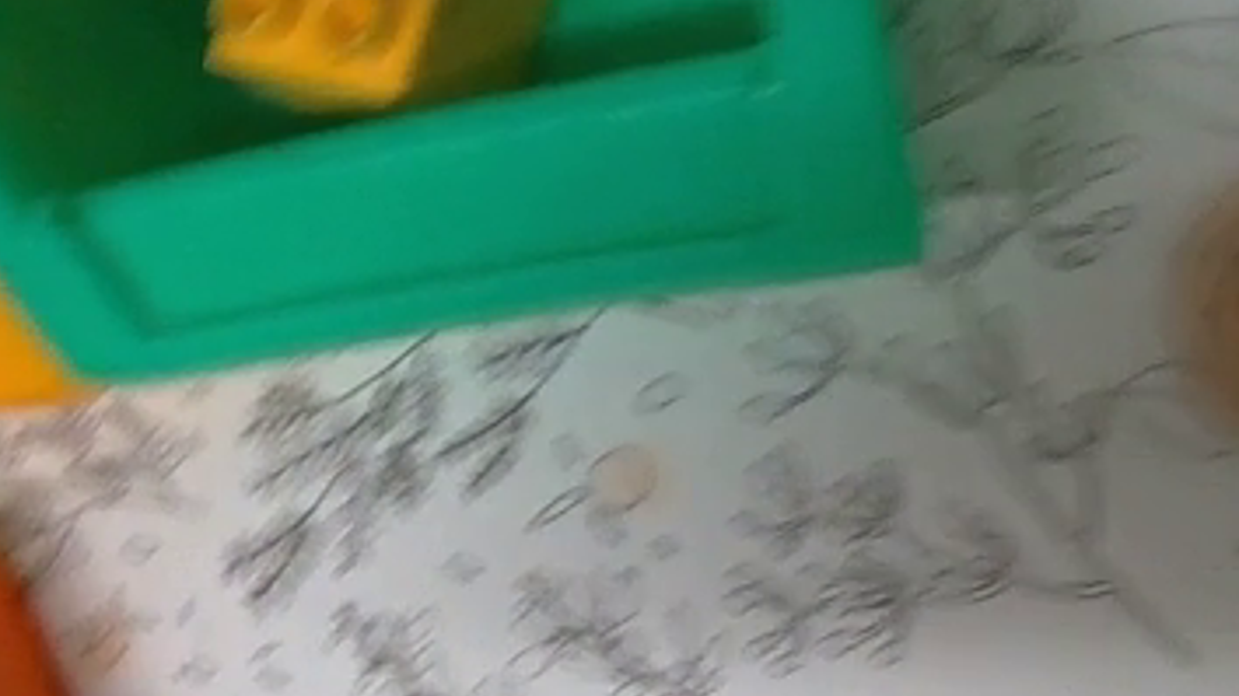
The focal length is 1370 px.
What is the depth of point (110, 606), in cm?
22.5
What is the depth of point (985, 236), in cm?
18.1
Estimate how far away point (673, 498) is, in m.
0.19
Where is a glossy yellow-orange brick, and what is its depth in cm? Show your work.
Location: (383, 8)
Endpoints: (211, 6), (544, 6)
Size in the image = 544 - 211 = 333 px
Actual size ≈ 4.6 cm
Distance from the camera = focal length · actual size / size in the image = 1370 · 4.6 / 333 = 18.9 cm
